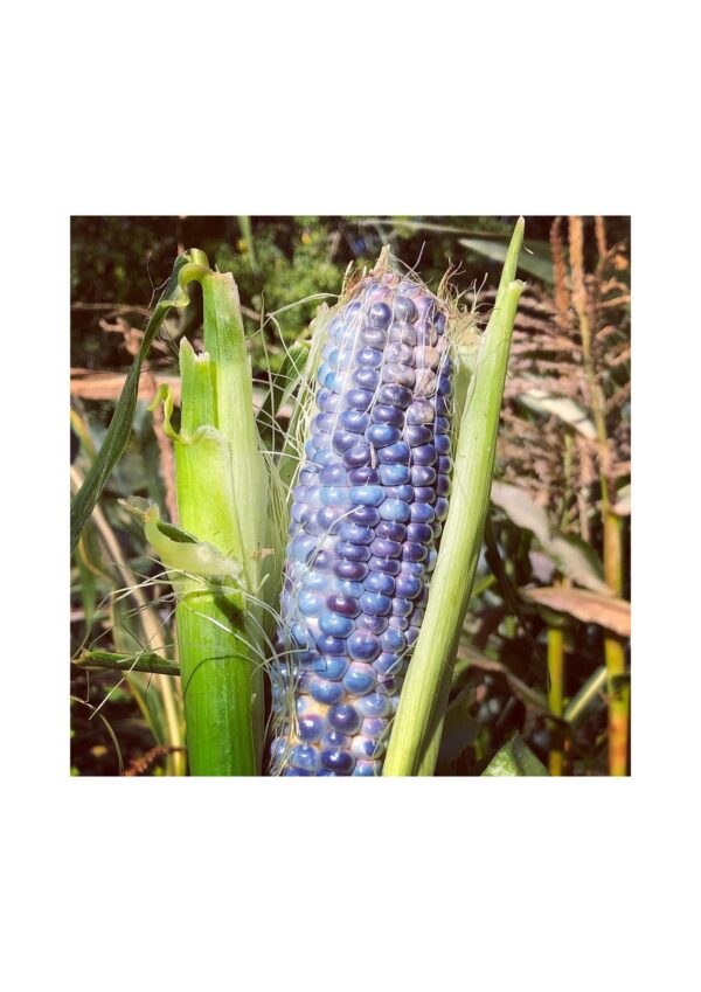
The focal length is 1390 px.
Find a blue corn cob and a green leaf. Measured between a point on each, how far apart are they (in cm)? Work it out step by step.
Blue corn cob: at (361, 528), depth ≈ 42.1 cm
Green leaf: at (457, 541), depth ≈ 43.5 cm
Gap in the image plane ≈ 3.0 cm
Depth gap = 43.5 − 42.1 = 1.4 cm
Distance = √(gap in the image plane² + depth gap²) = √(3.0² + 1.4²) = 3.3 cm
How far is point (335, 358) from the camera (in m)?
0.433
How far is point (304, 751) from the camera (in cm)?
43.0
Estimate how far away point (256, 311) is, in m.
0.552
